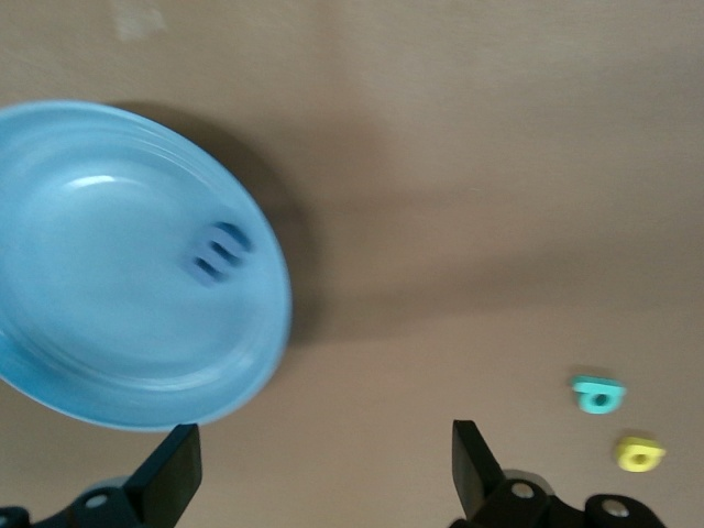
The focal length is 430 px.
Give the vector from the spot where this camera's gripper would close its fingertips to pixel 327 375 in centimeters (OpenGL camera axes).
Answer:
(-0.9, -0.9, -12.0)

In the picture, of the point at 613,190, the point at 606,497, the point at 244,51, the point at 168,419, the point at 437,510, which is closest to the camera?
the point at 606,497

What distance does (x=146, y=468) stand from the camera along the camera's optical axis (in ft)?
0.389

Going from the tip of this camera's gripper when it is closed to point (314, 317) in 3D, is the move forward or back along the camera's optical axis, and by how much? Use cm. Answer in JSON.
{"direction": "forward", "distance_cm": 10.2}

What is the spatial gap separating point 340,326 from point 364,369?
36 millimetres

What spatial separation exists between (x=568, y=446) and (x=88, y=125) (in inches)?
14.27

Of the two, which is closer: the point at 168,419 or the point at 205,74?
the point at 205,74

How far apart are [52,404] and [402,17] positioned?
302 mm

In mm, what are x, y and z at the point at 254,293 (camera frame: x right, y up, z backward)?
(-60, -15, -254)

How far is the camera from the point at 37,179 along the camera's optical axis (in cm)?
22.9

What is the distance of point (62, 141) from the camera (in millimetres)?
218

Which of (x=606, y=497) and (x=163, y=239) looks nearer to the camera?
(x=606, y=497)

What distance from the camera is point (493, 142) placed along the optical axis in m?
0.222

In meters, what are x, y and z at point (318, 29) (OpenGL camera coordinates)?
(-0.018, 0.115, -0.203)

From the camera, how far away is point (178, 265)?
0.819 ft

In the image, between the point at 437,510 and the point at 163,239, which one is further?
the point at 437,510

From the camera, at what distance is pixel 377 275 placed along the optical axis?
0.254 meters

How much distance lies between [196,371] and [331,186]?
0.151m

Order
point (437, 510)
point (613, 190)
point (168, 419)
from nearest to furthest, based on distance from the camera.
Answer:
1. point (613, 190)
2. point (168, 419)
3. point (437, 510)

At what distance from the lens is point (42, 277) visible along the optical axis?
0.833 feet

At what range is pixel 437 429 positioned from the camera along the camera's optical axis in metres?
0.302

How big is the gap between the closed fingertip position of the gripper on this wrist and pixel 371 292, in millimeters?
108

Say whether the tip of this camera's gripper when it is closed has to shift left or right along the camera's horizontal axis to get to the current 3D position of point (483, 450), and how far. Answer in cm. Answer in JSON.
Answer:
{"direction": "right", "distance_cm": 4.8}

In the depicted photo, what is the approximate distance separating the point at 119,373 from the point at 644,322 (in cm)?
33.8

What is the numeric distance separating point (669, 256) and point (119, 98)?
12.43 inches

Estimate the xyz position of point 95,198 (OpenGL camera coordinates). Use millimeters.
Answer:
(-144, 39, -235)

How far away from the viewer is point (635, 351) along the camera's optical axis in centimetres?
27.2
